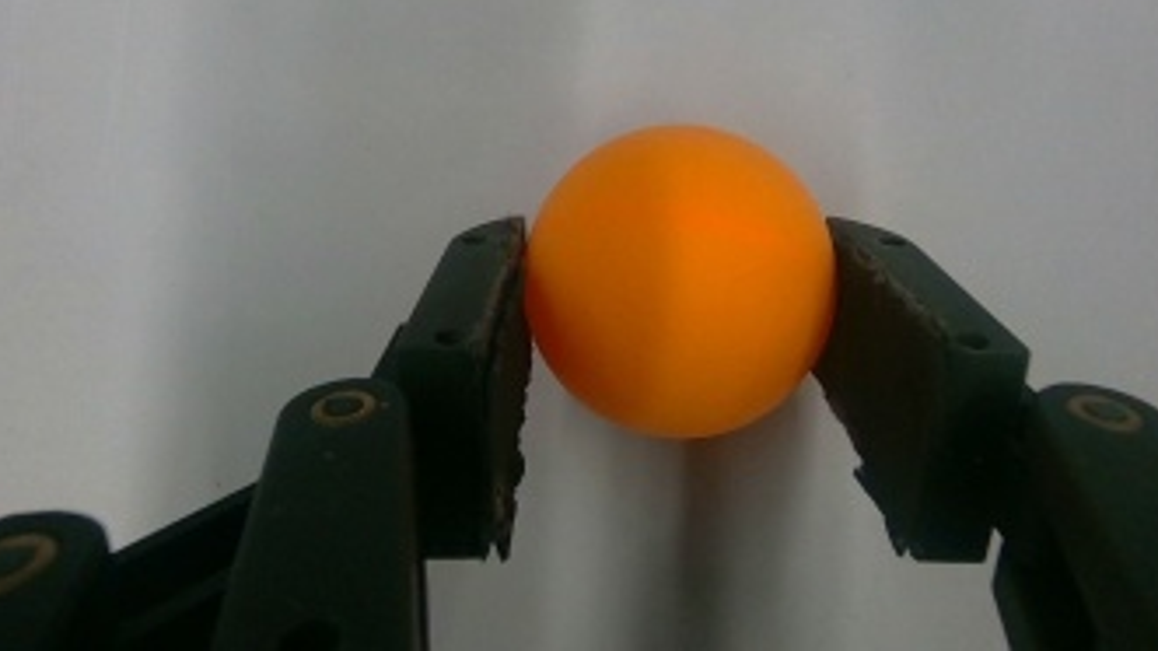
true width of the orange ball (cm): 3.4
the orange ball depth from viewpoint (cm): 7.5
